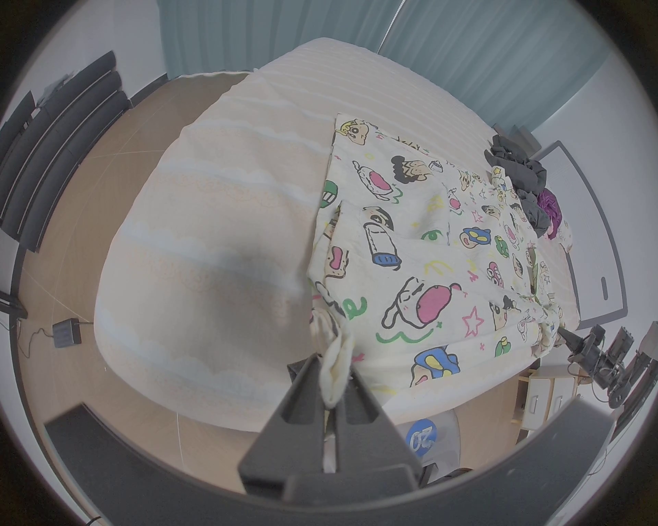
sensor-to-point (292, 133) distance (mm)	175
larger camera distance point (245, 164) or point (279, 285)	point (245, 164)
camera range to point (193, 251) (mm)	108
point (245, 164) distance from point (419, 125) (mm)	354
